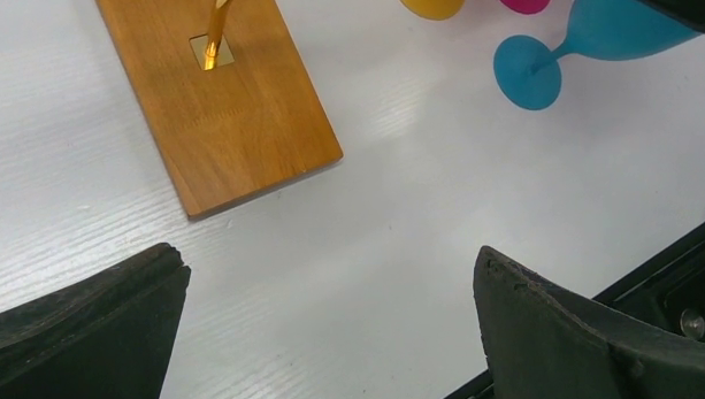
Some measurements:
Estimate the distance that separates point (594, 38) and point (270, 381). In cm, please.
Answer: approximately 33.4 cm
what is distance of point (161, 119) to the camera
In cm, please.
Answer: approximately 33.4 cm
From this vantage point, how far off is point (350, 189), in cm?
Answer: approximately 39.1 cm
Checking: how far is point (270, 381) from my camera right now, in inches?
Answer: approximately 13.6 in
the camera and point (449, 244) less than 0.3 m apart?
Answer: no
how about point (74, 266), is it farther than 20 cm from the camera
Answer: yes
